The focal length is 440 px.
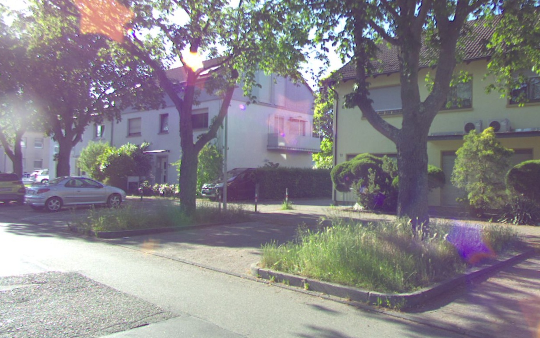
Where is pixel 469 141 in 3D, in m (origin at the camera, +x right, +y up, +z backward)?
(6.69, 0.89, -14.03)

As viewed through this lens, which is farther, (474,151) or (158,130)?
(158,130)

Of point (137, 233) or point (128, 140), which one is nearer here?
point (137, 233)

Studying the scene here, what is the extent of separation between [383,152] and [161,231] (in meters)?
11.0

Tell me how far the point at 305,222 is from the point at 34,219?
31.8ft

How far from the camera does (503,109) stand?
15667 millimetres

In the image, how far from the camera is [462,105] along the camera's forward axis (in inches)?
680

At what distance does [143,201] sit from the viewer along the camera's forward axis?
86.7ft

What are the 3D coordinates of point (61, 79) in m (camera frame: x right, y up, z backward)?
(-8.40, 3.53, -18.92)

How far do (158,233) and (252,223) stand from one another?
320 centimetres

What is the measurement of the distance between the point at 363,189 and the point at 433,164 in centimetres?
332

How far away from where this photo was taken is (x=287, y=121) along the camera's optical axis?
31.4 m

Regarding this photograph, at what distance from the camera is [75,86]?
19702mm

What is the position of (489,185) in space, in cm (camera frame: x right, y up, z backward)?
(712, -54, -1351)

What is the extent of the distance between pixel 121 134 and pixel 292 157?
14.0 m

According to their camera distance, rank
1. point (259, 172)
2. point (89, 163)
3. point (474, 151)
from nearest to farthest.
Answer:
point (474, 151)
point (259, 172)
point (89, 163)

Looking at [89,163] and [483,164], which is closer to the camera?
[483,164]

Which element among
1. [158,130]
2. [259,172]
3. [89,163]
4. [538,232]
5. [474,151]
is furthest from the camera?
[89,163]

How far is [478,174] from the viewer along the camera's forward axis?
1399 centimetres

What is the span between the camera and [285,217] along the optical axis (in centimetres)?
1644

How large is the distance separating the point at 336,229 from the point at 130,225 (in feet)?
18.2

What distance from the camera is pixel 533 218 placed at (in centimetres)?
1247

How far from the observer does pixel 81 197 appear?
1920cm
